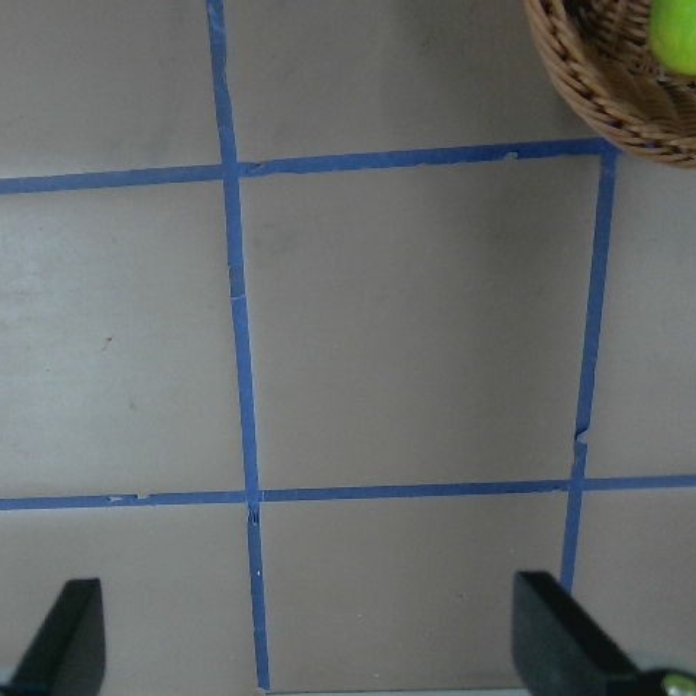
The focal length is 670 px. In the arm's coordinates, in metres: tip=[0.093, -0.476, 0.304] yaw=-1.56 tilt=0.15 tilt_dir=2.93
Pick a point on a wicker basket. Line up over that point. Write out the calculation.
Wicker basket: at (654, 112)
Going straight down, the gripper lands at: (286, 315)
Offset right in the image ≈ 0.202 m
Offset up in the image ≈ 0.123 m
Image right, in the arm's axes = (cos(yaw), sin(yaw)) = (cos(-1.56), sin(-1.56)) = (0.011, -1.000)
Image up, in the arm's axes = (-sin(yaw), cos(yaw)) = (1.000, 0.011)
Move = offset right × image right + offset up × image up = 0.202 × (0.011, -1.000) + 0.123 × (1.000, 0.011) = (0.125, -0.201) m
Goal = tip + move = (0.093, -0.476) + (0.125, -0.201) = (0.218, -0.677) m
Length of the move = √(0.125² + (-0.201)²) = 0.237 m
Lined up before the move (within 0.02 m)? 0.237 ≥ 0.02, so no
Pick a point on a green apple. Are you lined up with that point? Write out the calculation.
Green apple: at (680, 22)
Going straight down, the gripper lands at: (286, 315)
Offset right in the image ≈ 0.196 m
Offset up in the image ≈ 0.164 m
Image right, in the arm's axes = (cos(yaw), sin(yaw)) = (cos(-1.56), sin(-1.56)) = (0.011, -1.000)
Image up, in the arm's axes = (-sin(yaw), cos(yaw)) = (1.000, 0.011)
Move = offset right × image right + offset up × image up = 0.196 × (0.011, -1.000) + 0.164 × (1.000, 0.011) = (0.166, -0.194) m
Goal = tip + move = (0.093, -0.476) + (0.166, -0.194) = (0.259, -0.670) m
Length of the move = √(0.166² + (-0.194)²) = 0.255 m
Lined up (within 0.02 m)? 0.255 ≥ 0.02, so no
